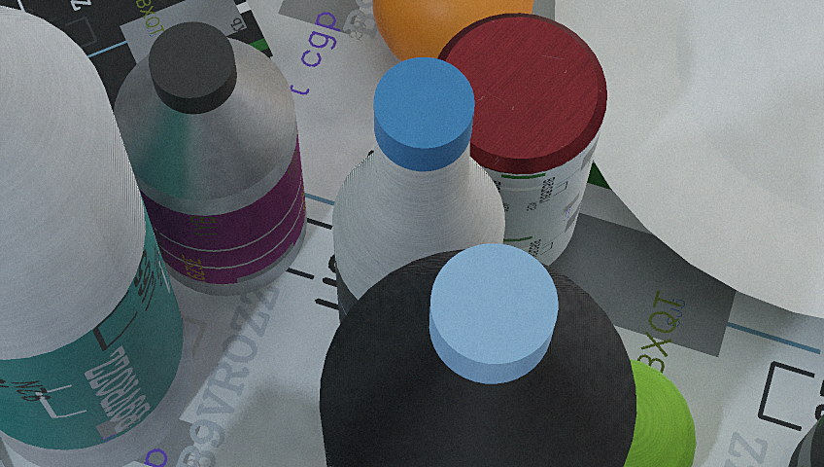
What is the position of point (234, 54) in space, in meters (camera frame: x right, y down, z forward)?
(-0.065, -0.065, 0.640)

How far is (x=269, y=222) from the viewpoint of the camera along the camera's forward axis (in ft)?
2.241

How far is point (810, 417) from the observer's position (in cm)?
72.2

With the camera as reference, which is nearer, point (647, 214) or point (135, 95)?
point (135, 95)

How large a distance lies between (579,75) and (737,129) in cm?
14.8

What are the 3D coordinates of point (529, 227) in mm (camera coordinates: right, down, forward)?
(46, -2, 683)

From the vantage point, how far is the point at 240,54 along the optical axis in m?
0.644

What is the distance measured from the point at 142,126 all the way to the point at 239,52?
4.6 cm

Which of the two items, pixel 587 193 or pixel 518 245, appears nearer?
pixel 518 245

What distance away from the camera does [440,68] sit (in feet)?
1.709

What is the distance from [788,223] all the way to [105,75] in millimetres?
303

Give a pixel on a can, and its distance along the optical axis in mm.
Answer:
(532, 122), 635 mm

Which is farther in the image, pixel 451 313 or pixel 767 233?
pixel 767 233

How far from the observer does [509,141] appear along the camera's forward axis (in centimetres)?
63.2

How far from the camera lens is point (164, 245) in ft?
2.306

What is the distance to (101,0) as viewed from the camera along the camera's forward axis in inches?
30.53

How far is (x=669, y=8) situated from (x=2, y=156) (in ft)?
1.292

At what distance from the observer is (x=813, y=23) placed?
0.785m
